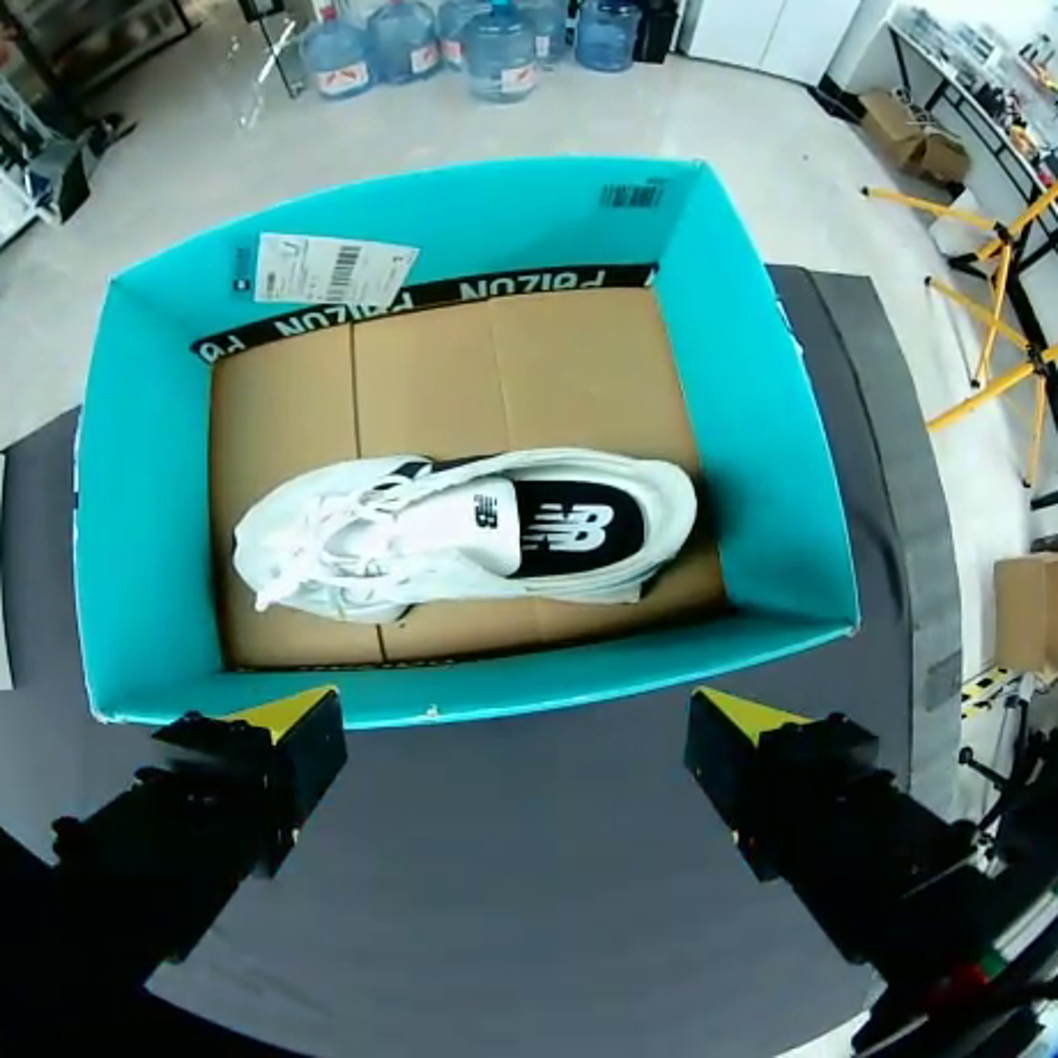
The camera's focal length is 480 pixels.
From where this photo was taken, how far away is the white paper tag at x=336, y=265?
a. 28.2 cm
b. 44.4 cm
a
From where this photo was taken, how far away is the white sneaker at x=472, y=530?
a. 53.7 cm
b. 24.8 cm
b
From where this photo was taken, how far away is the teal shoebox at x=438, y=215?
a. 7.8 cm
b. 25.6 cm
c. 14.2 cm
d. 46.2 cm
b
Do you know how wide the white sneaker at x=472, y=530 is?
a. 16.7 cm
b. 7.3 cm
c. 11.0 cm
b
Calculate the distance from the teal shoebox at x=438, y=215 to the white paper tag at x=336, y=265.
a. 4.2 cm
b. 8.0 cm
b
